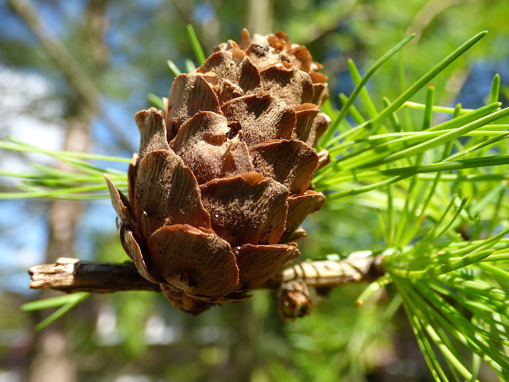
How far from the camera would you say the pine cone at column 225, row 172 is, in centimeters? Format: JSON Answer: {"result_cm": 4.0}
What's the minimum gripper opening that fits around the pine cone at column 225, row 172, in centimeters? Format: JSON Answer: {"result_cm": 2.0}
If you measured the pine cone at column 225, row 172 with a tape, what would you get along its longest side, in centimeters? Format: JSON Answer: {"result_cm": 3.0}
